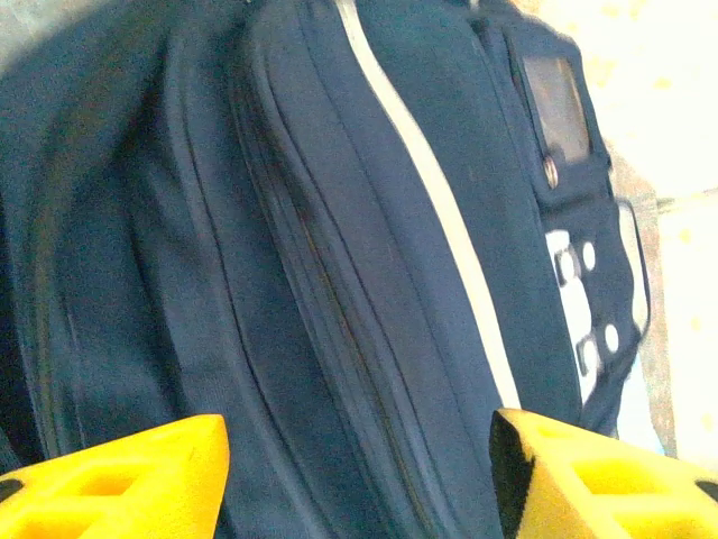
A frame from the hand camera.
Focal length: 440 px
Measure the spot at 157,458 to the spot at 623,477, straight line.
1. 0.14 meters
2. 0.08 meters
2
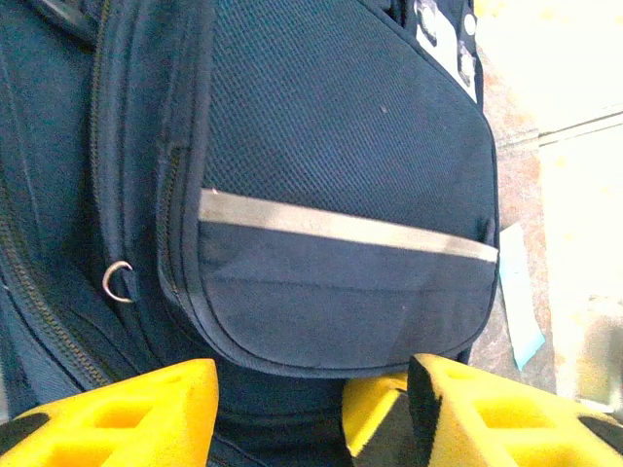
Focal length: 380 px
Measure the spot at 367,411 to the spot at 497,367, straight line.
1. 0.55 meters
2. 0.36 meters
2
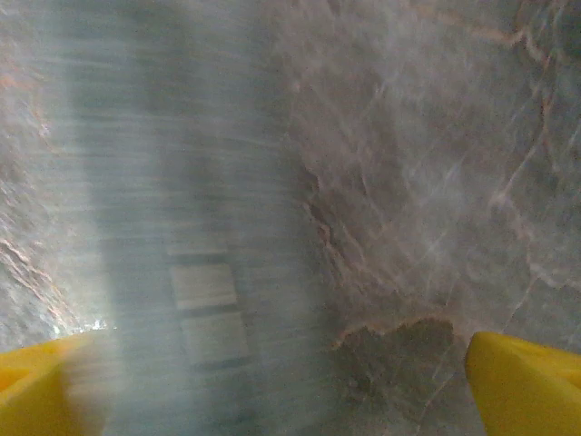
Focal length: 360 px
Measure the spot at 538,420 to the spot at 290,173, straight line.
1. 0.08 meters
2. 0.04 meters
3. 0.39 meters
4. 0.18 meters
1
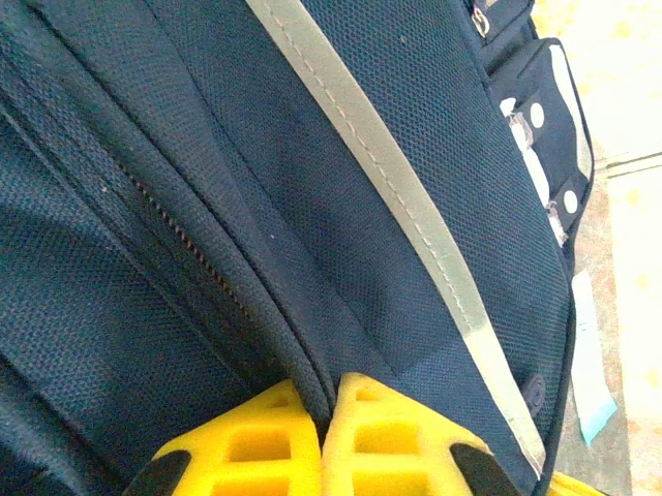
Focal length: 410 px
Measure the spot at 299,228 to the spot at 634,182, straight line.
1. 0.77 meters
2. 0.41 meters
1
